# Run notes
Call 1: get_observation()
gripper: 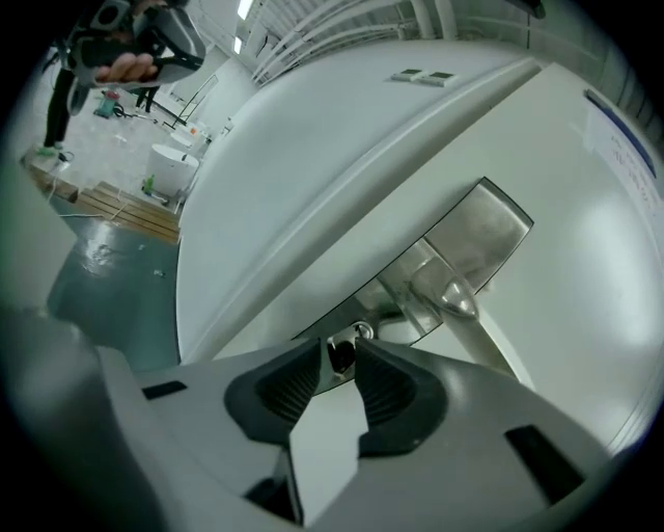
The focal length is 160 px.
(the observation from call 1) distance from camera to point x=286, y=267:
29 centimeters
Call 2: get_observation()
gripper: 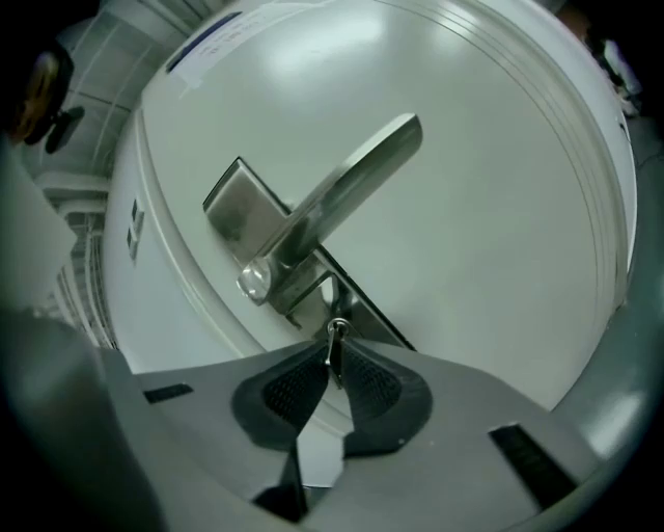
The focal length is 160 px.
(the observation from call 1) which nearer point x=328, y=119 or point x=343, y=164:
point x=343, y=164
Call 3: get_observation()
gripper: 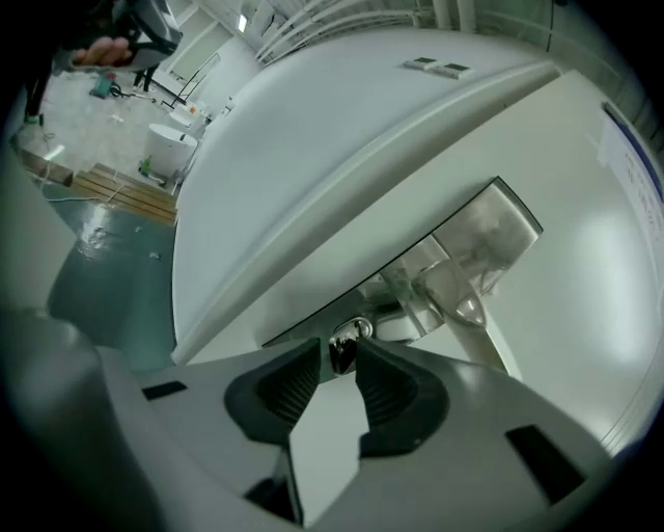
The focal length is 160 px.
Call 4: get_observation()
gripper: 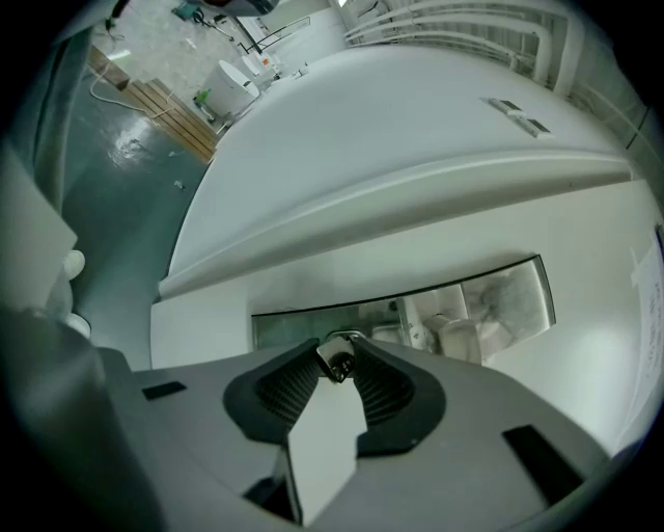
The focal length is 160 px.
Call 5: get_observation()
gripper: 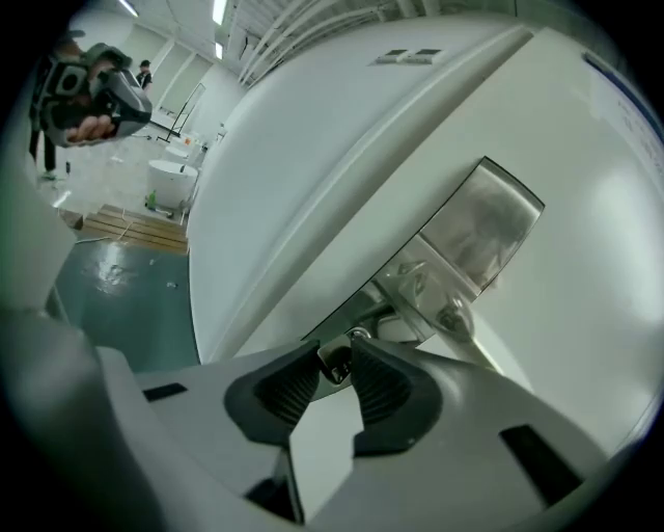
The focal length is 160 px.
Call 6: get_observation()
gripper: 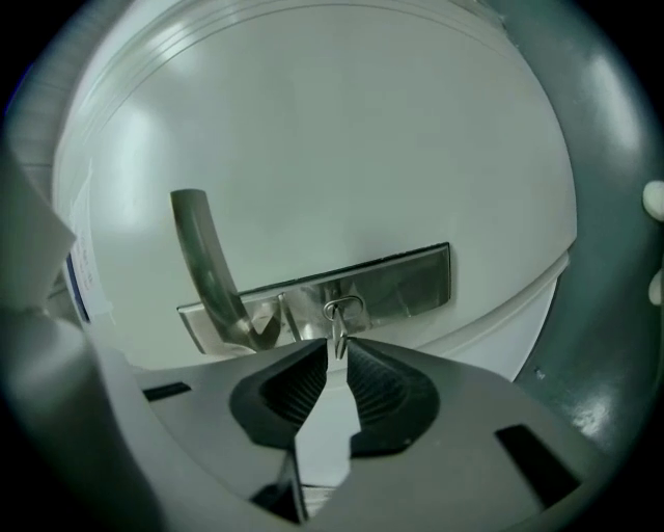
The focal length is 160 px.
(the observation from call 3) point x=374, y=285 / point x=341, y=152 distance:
26 centimeters
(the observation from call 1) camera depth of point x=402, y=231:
18 centimeters
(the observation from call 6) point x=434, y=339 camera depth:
19 centimeters
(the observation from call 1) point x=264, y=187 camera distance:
45 centimeters
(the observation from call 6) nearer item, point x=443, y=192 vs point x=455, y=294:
point x=443, y=192
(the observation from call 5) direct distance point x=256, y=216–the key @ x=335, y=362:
41 centimeters
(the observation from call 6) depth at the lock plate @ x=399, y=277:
15 centimeters
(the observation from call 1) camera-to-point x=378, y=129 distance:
30 centimeters
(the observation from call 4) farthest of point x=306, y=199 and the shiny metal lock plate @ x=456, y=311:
point x=306, y=199
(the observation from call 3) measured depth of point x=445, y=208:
12 centimeters
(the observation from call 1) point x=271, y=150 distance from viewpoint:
53 centimeters
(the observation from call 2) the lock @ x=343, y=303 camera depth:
14 centimeters
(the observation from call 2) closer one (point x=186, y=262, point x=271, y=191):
point x=271, y=191
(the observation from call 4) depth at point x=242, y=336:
19 centimeters
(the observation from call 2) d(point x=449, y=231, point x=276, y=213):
15 centimeters
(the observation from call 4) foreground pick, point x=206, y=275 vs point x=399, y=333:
point x=399, y=333
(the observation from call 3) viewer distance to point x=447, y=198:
12 centimeters
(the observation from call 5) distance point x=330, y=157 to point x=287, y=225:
16 centimeters
